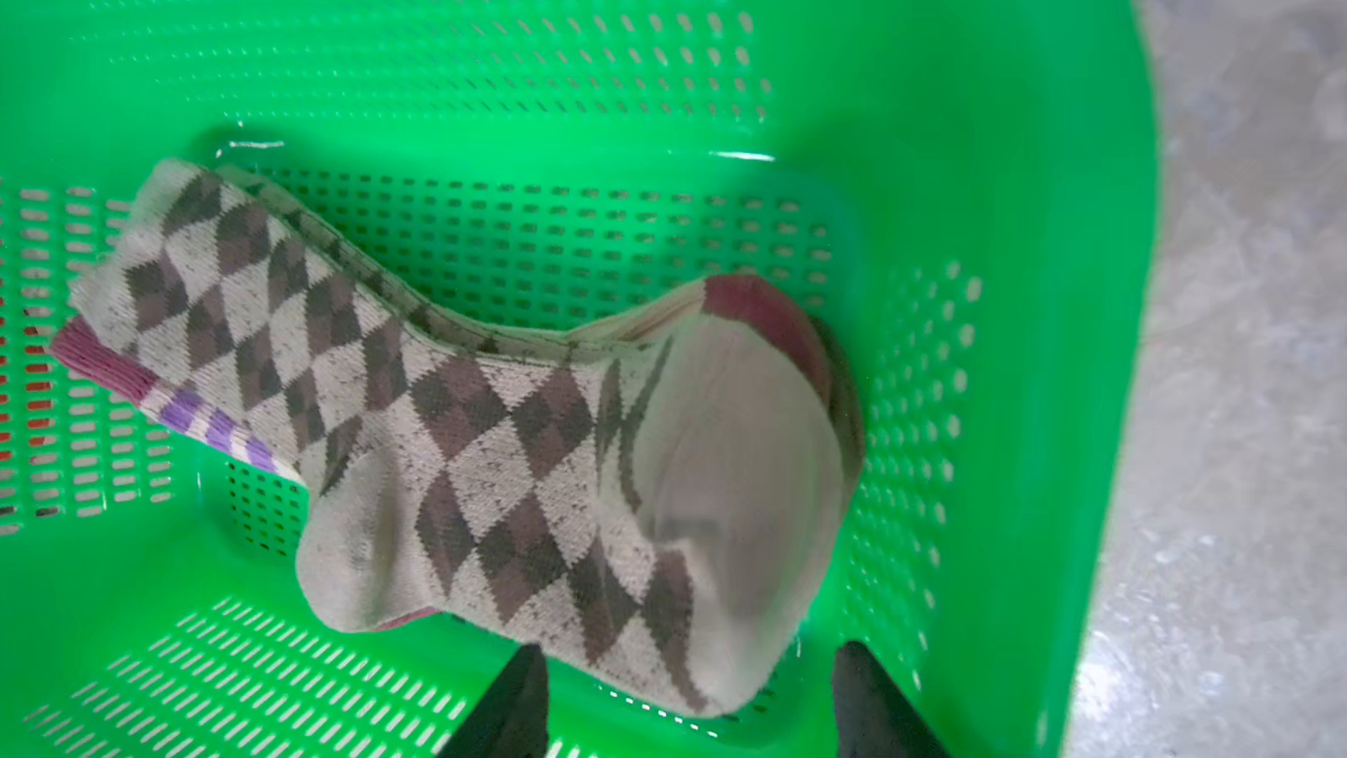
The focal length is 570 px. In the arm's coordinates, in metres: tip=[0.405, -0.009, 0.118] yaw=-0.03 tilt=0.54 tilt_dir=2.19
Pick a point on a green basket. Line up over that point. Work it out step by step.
Green basket: at (1114, 299)
Spot straight below the gripper: (727, 628)
Gap right in the image ≈ 0.057 m
Gap up in the image ≈ 0.060 m
Image right, in the arm's axes = (cos(yaw), sin(yaw)) = (cos(-0.03), sin(-0.03)) = (1.000, -0.030)
Image up, in the arm's axes = (-sin(yaw), cos(yaw)) = (0.030, 1.000)
Move = gap right · image right + gap up · image up = 0.057 · (1.000, -0.030) + 0.060 · (0.030, 1.000) = (0.059, 0.058) m
Goal = tip + move = (0.405, -0.009) + (0.059, 0.058) = (0.464, 0.049) m
Distance to move = √(0.059² + 0.058²) = 0.083 m
Lined up to begin with (within 0.02 m)? 0.083 ≥ 0.02, so no
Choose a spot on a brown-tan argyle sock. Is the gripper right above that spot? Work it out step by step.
Brown-tan argyle sock: at (461, 421)
Spot straight below the gripper: (727, 628)
Gap right in the image ≈ -0.093 m
Gap up in the image ≈ 0.030 m
Image right, in the arm's axes = (cos(yaw), sin(yaw)) = (cos(-0.03), sin(-0.03)) = (1.000, -0.030)
Image up, in the arm's axes = (-sin(yaw), cos(yaw)) = (0.030, 1.000)
Move = gap right · image right + gap up · image up = -0.093 · (1.000, -0.030) + 0.030 · (0.030, 1.000) = (-0.092, 0.033) m
Goal = tip + move = (0.405, -0.009) + (-0.092, 0.033) = (0.313, 0.024) m
Distance to move = √((-0.092)² + 0.033²) = 0.098 m
Lined up (within 0.02 m)? 0.098 ≥ 0.02, so no
